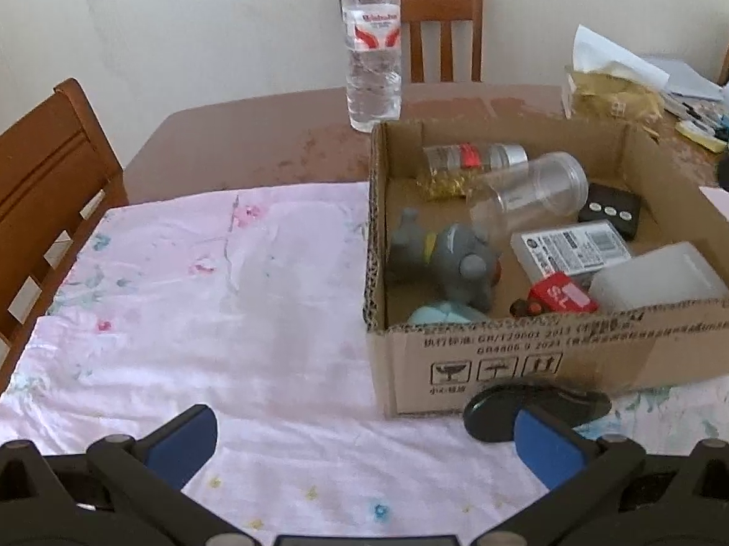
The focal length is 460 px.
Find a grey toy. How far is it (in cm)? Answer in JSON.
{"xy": [456, 257], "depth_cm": 27.1}
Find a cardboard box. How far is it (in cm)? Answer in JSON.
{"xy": [425, 369], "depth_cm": 22.3}
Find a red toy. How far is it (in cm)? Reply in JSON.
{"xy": [559, 293], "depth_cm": 25.8}
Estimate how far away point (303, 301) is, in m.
0.33
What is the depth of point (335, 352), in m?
0.29
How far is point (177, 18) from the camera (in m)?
1.05
